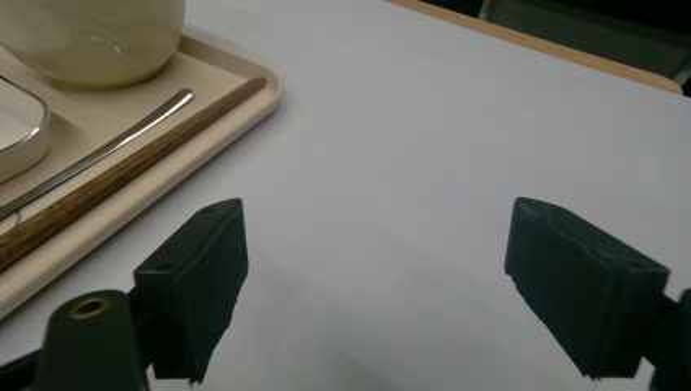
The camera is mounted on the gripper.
Is the spot at pixel (422, 79) further away from the camera than the bowl at (98, 38)? True or false?

true

Measure the spot at pixel (43, 178) to the bowl at (98, 38), straight line.

My estimate is 0.084 meters.

Assess if the spot at pixel (471, 254) is at a larger distance from the camera than the spot at pixel (540, 253). True or false?

true

Could you estimate how far the spot at pixel (664, 116) is from the camera?

Somewhere near 0.289 meters.

How far is the spot at pixel (297, 52) from where the picture was taken?

Looks like 0.296 meters.

How much distance separates the camera from the spot at pixel (43, 178)?

0.176 meters or so.

